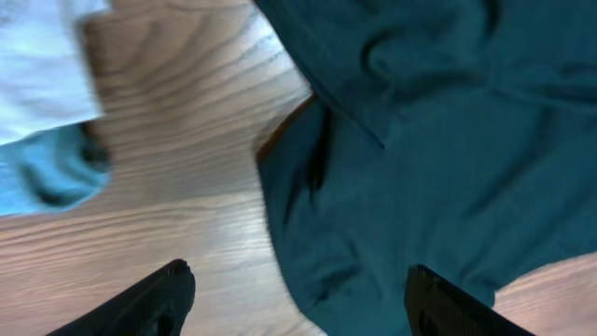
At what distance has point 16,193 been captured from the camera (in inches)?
6.74

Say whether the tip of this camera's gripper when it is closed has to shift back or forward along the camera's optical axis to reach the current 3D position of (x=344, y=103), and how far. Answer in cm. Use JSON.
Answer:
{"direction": "forward", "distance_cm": 11.0}

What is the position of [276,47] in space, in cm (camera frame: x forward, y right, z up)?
(19.3, -1.5, 7.8)

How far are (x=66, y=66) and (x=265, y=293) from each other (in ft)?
0.76

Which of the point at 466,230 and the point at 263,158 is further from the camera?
the point at 466,230

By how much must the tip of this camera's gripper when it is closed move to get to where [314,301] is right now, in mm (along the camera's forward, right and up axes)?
(196, 15, -95)

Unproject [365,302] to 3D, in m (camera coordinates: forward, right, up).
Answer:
(0.303, 0.066, -0.135)

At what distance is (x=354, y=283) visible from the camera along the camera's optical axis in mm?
289

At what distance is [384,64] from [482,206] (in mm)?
168

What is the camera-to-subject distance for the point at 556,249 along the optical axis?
0.31m

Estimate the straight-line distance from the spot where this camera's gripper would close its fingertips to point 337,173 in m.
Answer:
0.13

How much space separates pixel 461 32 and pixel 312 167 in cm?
13.6

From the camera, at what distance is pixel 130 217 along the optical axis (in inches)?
9.07

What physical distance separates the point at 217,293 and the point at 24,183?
17.1 centimetres

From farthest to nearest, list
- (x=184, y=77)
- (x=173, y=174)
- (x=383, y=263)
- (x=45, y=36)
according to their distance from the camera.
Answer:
(x=383, y=263) > (x=173, y=174) > (x=184, y=77) > (x=45, y=36)

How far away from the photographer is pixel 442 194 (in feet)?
0.86

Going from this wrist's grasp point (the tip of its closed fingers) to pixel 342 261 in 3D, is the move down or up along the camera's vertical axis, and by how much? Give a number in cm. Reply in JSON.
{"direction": "down", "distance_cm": 5.0}

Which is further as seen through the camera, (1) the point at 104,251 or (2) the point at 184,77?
(1) the point at 104,251

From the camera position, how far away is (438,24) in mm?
198

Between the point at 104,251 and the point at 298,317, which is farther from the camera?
the point at 298,317

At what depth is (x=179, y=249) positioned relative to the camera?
0.25 m

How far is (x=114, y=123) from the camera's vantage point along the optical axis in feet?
0.65

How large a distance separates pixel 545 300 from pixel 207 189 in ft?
1.32

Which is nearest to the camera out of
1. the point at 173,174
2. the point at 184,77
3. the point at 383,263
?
the point at 184,77

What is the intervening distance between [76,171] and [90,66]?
0.210 feet

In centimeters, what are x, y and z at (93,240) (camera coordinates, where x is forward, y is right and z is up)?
(23.5, -16.1, -5.6)

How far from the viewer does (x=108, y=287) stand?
0.26m
